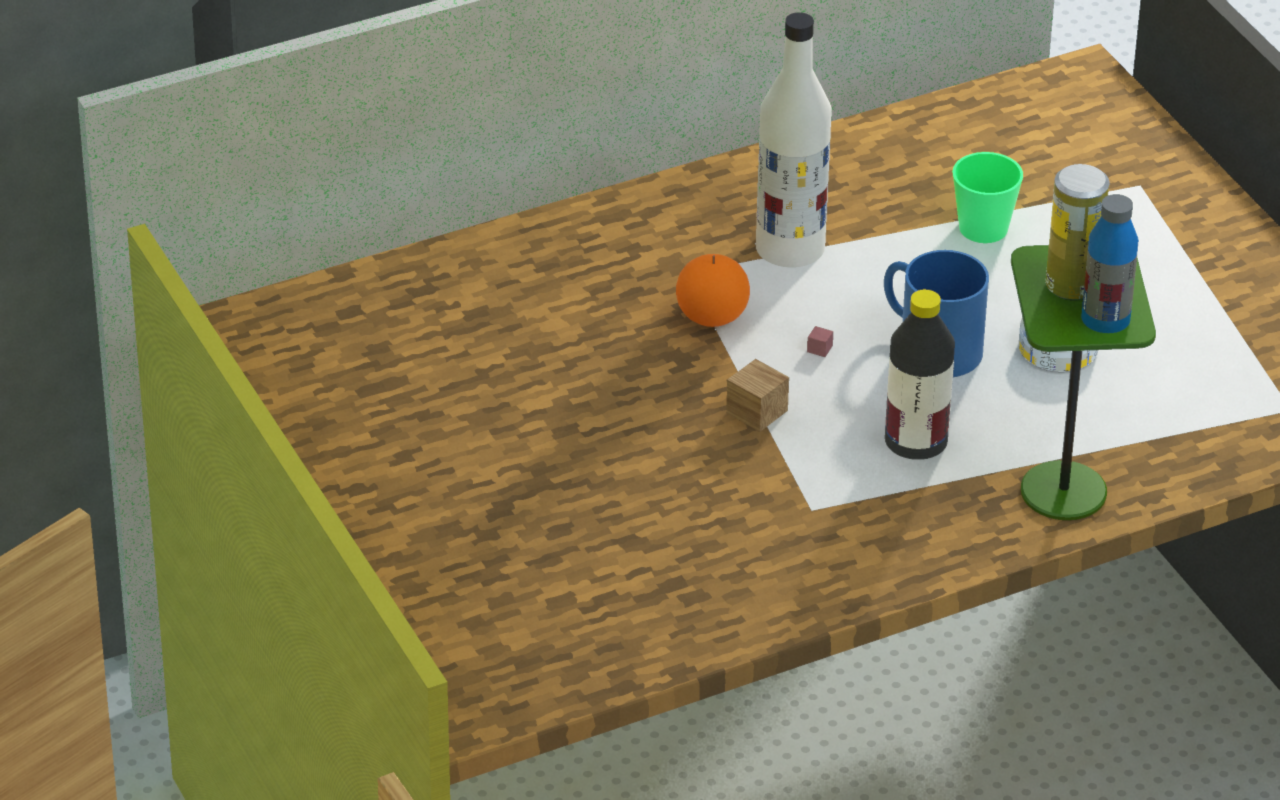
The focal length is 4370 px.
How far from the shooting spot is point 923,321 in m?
4.427

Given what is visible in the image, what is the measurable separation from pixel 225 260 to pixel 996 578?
0.996 meters

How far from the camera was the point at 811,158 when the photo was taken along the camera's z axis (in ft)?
15.328

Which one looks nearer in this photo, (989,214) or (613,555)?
(613,555)

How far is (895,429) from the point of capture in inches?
177.46

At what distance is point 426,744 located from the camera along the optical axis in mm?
4138

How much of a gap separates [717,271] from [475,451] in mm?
337

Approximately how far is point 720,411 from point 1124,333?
503 millimetres

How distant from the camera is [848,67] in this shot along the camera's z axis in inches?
200.90

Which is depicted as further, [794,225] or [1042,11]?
[1042,11]

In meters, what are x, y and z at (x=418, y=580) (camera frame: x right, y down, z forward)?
(-0.221, 0.180, 4.372)

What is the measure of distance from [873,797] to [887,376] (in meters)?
0.701

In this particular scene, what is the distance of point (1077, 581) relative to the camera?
5413 mm

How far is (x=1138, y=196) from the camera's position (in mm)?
4866

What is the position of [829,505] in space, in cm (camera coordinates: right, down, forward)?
(19.3, 10.8, 446.4)

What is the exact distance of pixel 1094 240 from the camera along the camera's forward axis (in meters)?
4.211

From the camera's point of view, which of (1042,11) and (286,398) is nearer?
(286,398)
